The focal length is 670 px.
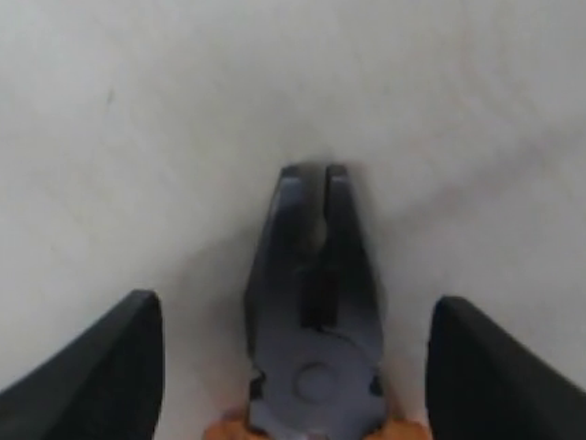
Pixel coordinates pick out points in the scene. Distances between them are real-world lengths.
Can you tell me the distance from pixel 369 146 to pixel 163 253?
0.154ft

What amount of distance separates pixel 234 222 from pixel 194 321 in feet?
0.08

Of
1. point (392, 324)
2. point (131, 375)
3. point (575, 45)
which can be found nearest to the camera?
point (131, 375)

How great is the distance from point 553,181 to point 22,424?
10.1 centimetres

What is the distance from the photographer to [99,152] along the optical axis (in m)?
0.13

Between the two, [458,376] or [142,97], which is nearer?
[458,376]

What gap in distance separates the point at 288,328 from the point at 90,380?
2.10 inches

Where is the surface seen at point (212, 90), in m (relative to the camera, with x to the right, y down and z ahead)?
(-0.015, -0.024, 0.124)

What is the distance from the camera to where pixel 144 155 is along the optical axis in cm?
13.0

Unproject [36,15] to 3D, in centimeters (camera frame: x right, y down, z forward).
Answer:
(-4.7, -3.7, 12.0)

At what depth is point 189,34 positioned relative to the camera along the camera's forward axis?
120mm

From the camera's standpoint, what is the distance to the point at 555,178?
0.427 ft

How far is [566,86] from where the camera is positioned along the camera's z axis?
123 mm

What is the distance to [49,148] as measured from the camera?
0.425 ft

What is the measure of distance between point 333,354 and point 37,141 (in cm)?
7.1

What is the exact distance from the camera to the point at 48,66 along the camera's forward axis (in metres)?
0.12

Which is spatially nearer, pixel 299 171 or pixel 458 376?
pixel 458 376

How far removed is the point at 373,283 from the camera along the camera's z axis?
0.13m

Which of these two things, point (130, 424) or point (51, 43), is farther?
point (51, 43)

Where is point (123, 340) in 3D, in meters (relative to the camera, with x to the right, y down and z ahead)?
(-0.024, 0.017, 0.097)

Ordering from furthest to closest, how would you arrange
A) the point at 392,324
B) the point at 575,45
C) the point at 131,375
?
the point at 392,324
the point at 575,45
the point at 131,375

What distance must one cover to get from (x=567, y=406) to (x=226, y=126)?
0.245ft

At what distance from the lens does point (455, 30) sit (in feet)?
0.39
